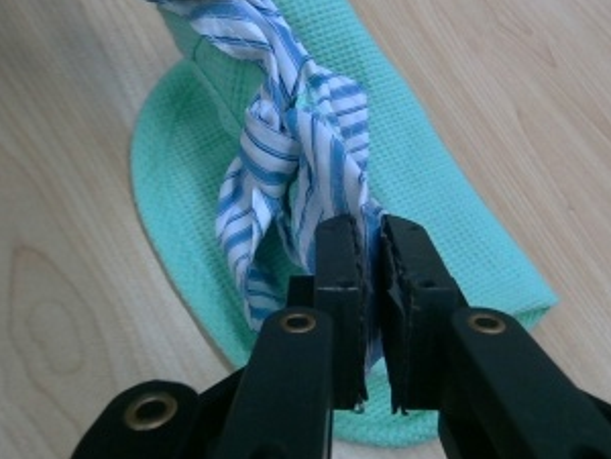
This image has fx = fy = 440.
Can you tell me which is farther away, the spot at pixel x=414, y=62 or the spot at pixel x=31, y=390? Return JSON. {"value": "spot at pixel x=414, y=62"}
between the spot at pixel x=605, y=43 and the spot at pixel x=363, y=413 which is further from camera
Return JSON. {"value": "spot at pixel x=605, y=43"}
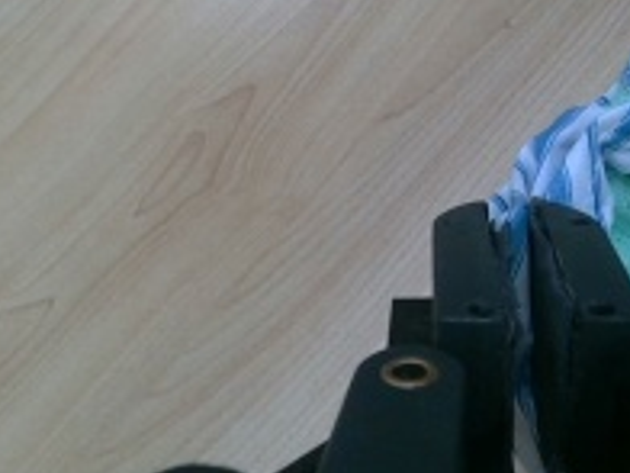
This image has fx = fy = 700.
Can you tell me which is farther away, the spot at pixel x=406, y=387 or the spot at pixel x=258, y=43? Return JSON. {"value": "spot at pixel x=258, y=43"}
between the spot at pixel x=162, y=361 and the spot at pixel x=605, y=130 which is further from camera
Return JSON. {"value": "spot at pixel x=162, y=361"}
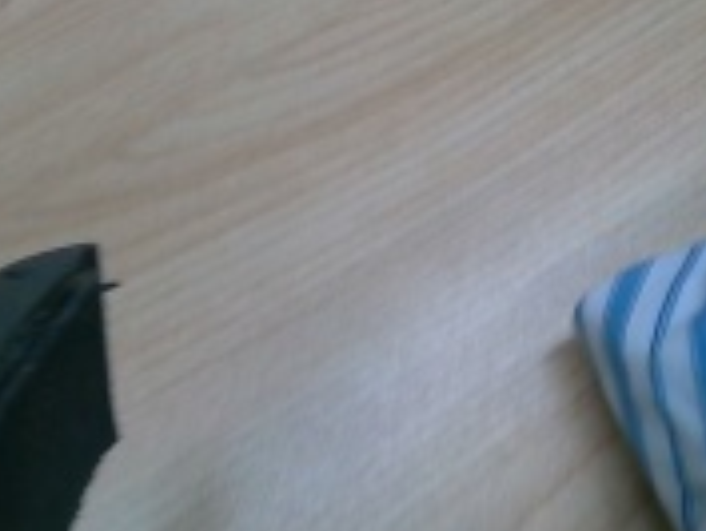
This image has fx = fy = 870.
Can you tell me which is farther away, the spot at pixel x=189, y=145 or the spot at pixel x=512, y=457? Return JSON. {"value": "spot at pixel x=189, y=145"}
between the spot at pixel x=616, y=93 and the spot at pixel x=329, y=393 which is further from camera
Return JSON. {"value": "spot at pixel x=616, y=93"}
